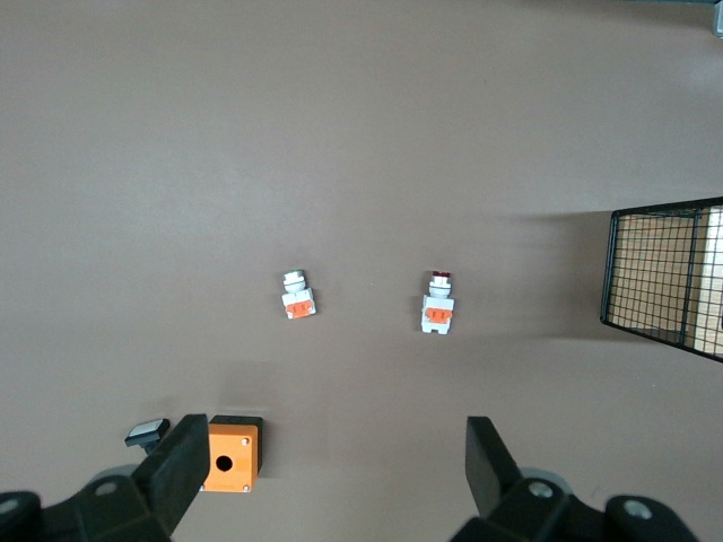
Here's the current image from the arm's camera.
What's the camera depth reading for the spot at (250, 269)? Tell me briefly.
Roughly 605 millimetres from the viewpoint.

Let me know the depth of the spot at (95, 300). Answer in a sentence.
I'd estimate 606 millimetres.

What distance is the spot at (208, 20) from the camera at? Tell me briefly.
Close to 578 millimetres.

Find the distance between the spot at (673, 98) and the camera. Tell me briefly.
588 millimetres or so.

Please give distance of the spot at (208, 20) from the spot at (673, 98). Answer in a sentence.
I get 635 millimetres.

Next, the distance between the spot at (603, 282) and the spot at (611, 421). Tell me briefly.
Around 201 millimetres, point to point.

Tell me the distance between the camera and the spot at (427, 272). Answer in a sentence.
It's about 606 millimetres away.

